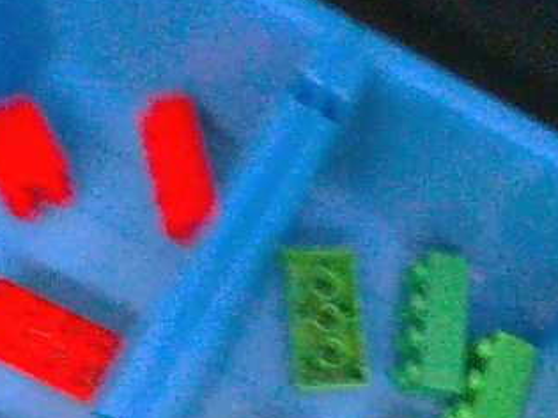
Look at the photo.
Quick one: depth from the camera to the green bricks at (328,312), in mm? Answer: Around 314mm.
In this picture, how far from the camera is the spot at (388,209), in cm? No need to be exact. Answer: Around 34cm.
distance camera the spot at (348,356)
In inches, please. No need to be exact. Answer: Around 12in.
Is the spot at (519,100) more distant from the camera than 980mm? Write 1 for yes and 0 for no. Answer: 0
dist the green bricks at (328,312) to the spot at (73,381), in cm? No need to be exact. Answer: Around 12cm.
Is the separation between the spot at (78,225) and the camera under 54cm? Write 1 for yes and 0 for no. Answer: 1
